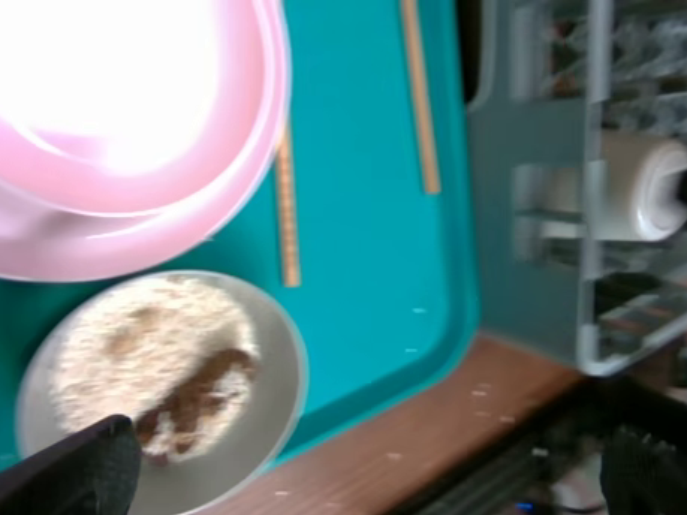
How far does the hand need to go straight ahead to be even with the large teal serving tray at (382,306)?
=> Estimated 207 mm.
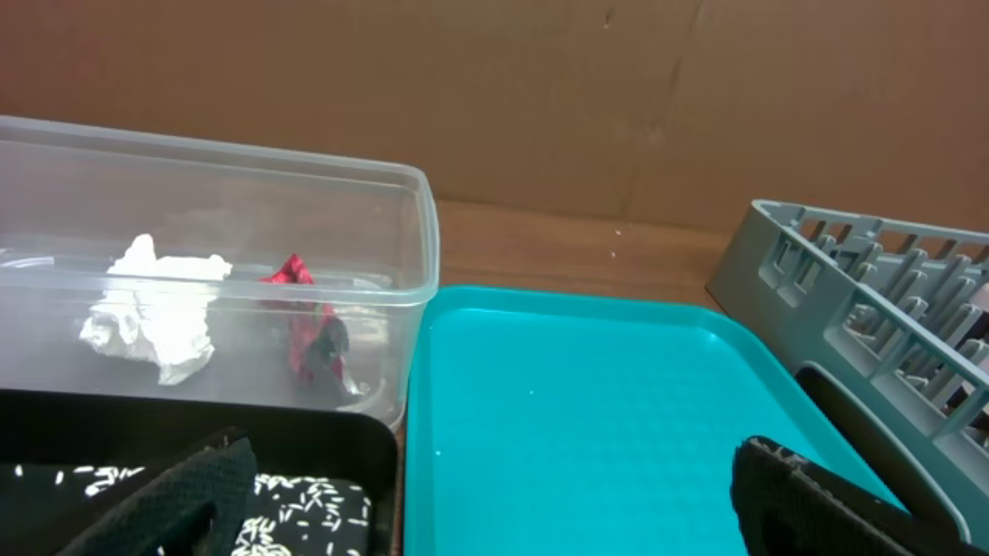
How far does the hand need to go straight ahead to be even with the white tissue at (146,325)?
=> Estimated 133 mm.
